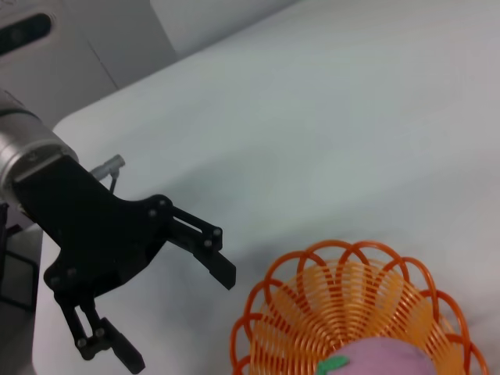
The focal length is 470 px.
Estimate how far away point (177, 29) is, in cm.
69.2
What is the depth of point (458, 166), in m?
0.37
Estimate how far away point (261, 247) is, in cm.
38.3
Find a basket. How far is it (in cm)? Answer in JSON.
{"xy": [344, 305], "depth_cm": 30.0}
